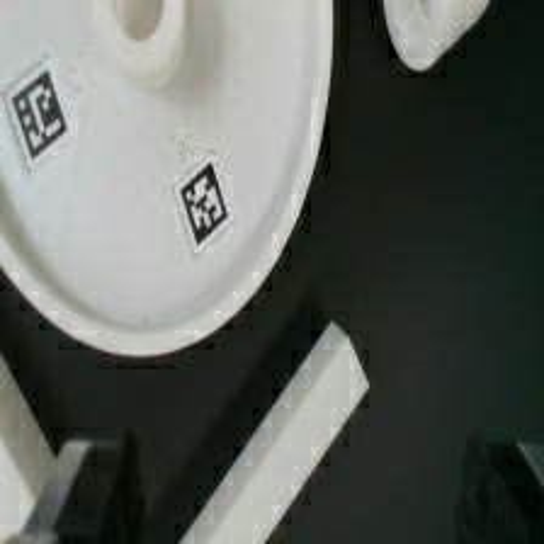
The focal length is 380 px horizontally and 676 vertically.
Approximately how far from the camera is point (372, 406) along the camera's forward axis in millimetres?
243

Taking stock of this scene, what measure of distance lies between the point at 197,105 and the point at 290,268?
7.4 centimetres

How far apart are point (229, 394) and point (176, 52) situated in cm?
11.0

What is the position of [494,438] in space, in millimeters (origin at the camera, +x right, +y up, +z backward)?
(146, -64, -258)

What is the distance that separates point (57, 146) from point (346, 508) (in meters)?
0.204

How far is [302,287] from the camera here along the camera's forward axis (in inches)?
9.09

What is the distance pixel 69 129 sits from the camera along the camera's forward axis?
8.00 inches

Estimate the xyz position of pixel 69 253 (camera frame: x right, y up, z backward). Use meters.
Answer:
(-0.110, 0.004, -0.206)

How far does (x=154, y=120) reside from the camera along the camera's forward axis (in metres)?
0.210

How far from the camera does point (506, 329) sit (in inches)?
10.08

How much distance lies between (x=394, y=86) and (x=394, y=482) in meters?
0.141

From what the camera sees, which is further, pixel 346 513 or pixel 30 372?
pixel 346 513

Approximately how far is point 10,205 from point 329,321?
178 mm

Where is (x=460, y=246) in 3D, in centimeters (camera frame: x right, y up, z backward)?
(11.9, 0.8, -24.8)

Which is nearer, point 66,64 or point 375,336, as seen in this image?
point 66,64

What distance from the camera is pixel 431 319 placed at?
0.247 m

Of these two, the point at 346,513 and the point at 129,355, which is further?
the point at 346,513

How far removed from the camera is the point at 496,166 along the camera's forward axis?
24.9 centimetres

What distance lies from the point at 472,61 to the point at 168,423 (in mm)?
224

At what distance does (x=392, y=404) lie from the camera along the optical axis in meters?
0.245

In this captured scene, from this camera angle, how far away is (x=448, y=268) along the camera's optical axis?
24.7 centimetres
